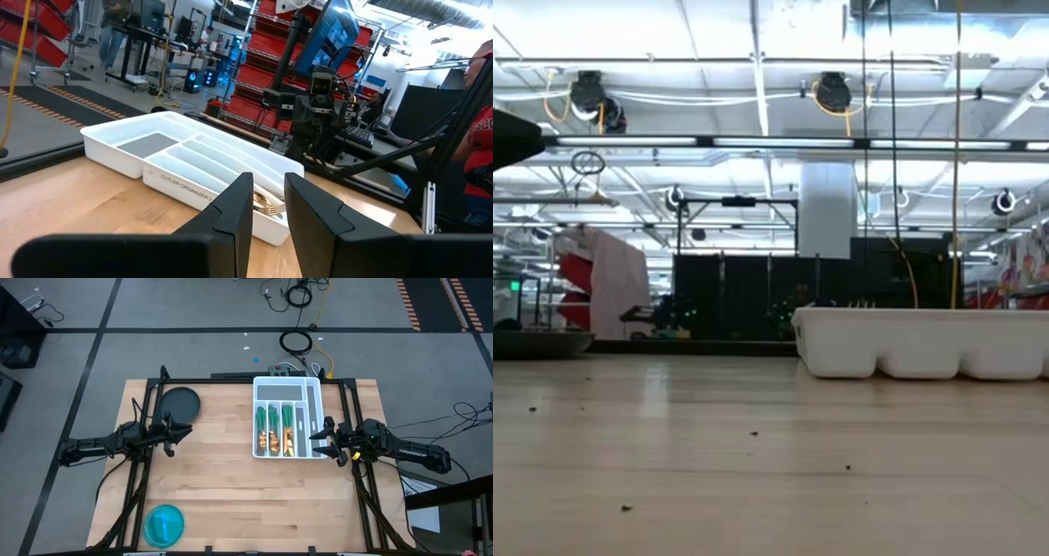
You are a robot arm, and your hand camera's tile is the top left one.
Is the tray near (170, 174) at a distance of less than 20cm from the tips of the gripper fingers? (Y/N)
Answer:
N
